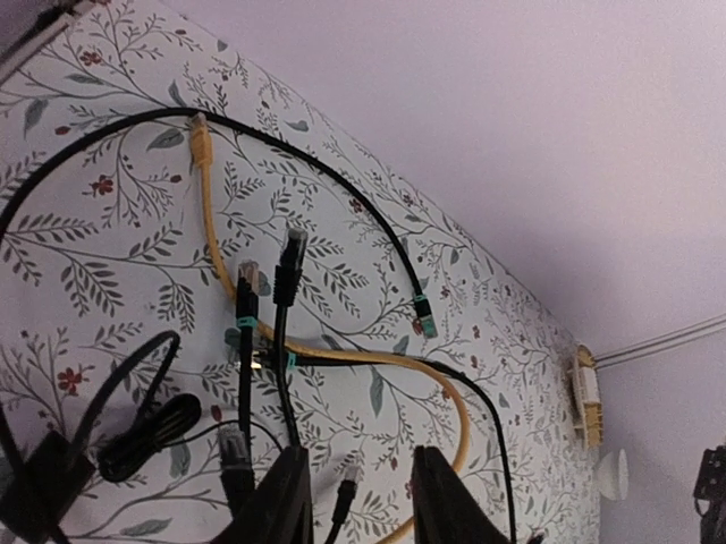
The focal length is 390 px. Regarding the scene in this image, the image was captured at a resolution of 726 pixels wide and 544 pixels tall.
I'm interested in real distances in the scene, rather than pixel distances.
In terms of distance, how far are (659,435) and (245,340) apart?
96.5 centimetres

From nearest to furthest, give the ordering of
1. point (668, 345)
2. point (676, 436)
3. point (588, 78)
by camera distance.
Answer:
point (588, 78)
point (676, 436)
point (668, 345)

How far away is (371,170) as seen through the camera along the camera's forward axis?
0.396 metres

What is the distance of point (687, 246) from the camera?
18.25 inches

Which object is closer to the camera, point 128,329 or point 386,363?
point 128,329

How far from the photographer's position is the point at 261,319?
24.7cm

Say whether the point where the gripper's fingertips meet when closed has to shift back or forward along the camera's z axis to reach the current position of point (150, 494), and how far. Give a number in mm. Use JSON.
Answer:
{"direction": "forward", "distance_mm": 63}

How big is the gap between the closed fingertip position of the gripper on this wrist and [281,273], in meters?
0.132

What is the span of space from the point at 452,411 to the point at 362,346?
13.3 centimetres

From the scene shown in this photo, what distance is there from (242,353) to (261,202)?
119 mm

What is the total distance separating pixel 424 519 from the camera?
0.079 m

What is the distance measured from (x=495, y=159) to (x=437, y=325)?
0.192 m

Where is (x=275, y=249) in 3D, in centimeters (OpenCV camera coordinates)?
(-6.1, -1.2, 27.3)

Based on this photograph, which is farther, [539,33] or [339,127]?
[339,127]

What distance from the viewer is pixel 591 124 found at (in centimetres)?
33.5

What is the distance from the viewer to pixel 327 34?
11.67 inches

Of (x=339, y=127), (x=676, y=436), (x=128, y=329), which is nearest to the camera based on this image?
(x=128, y=329)

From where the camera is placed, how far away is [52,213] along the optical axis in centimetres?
16.6

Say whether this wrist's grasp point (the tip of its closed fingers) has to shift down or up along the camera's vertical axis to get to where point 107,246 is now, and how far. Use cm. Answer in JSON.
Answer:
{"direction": "up", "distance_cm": 6.3}

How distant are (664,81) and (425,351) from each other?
36.8 cm

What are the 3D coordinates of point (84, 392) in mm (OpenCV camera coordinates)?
(-138, 63, 153)

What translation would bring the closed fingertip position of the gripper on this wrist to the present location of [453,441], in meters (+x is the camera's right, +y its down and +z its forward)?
(0.091, 0.119, 0.251)

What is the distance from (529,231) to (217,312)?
1.395 ft

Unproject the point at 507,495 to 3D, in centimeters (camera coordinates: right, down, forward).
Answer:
(17.0, 26.3, 37.0)

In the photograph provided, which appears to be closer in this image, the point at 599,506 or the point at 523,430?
the point at 523,430

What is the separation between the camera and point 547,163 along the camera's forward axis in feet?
1.284

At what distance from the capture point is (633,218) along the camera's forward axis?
43.6 cm
